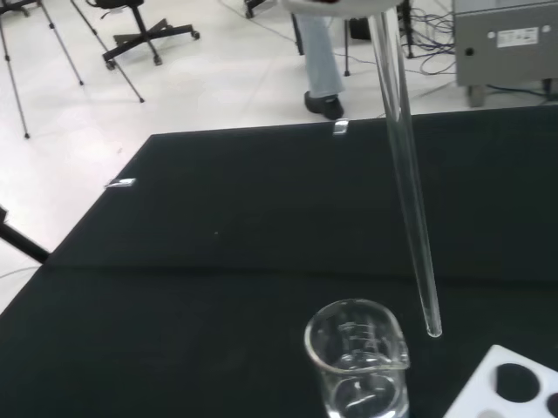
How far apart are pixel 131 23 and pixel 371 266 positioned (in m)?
4.003

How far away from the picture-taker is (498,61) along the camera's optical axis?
1920mm

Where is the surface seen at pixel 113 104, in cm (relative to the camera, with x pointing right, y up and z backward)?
(-93.8, 58.9, -299.7)

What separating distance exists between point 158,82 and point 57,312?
2710 millimetres

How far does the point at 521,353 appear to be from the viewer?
17.87 inches

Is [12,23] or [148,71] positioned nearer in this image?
[148,71]

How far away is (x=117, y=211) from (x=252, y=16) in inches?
128.81

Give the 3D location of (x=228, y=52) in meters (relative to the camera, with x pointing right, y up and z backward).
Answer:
(-0.324, 0.971, -3.290)

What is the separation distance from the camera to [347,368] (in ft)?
1.450

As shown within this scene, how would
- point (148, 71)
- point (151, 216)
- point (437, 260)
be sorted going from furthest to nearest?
point (148, 71) → point (151, 216) → point (437, 260)

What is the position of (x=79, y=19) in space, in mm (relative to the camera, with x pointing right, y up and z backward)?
(-1719, 1628, -4585)

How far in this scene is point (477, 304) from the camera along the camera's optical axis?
19.88 inches

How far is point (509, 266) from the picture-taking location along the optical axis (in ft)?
1.750

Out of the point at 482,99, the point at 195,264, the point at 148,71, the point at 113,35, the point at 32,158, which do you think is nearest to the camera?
the point at 195,264

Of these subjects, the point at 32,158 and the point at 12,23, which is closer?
the point at 32,158

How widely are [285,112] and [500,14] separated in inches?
40.22

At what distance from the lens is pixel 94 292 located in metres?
0.631

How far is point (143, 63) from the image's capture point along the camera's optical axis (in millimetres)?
3451

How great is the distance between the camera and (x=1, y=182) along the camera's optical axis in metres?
2.520

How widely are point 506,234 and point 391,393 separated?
0.845ft

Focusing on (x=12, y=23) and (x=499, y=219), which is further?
(x=12, y=23)

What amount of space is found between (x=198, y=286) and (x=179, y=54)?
3101 millimetres

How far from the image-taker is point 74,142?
2.703 m
